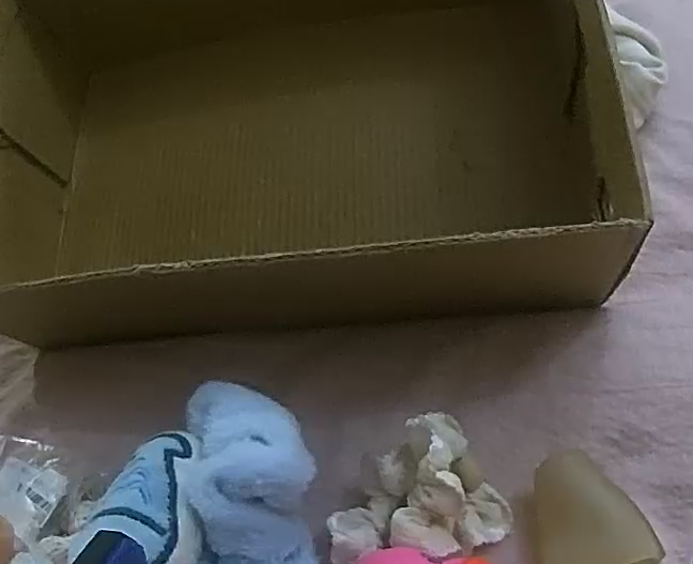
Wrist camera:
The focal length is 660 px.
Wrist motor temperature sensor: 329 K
Is the spot at pixel column 268, row 355 nearer than 0.6 m to the camera or not?
yep
Is it the spot at pixel column 445, row 15 or the spot at pixel column 447, row 406 that's farther from the camera?
the spot at pixel column 445, row 15
Is the white cloth at pixel column 642, row 66 nearer to the camera than the blue plush at pixel column 235, row 532, or the other way round?
the blue plush
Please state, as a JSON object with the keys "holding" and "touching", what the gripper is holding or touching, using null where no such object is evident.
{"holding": null, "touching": null}
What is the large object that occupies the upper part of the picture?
An open cardboard box
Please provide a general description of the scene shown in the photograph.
An open, empty cardboard box rests on a pale pinkish fabric surface. Several items lie in front of it, including a fluffy light blue item, a cluster of crumpled cream-coloured material and a smooth tan object. Part of a whitish fabric item is visible behind the box on the right.
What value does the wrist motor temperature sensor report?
329 K
How far is the cardboard box at pixel column 310, row 275 from me, looking through this camera in m?
about 0.213 m
